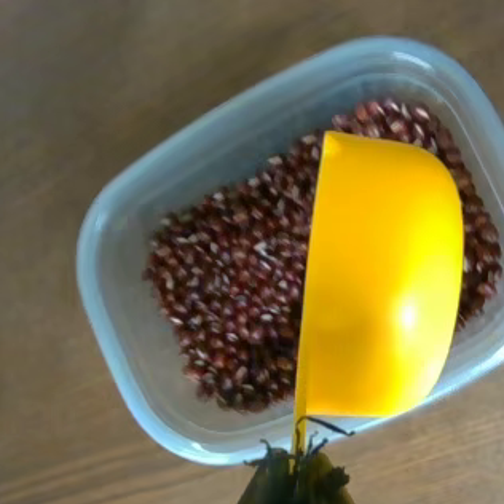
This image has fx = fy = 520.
Tell me how long the scoop at (381, 287) is, end to end.
6.5 cm.
Looking at the scoop at (381, 287), how wide is it?
3.5 cm.
what depth is the container at (216, 152) at
18.9 cm.
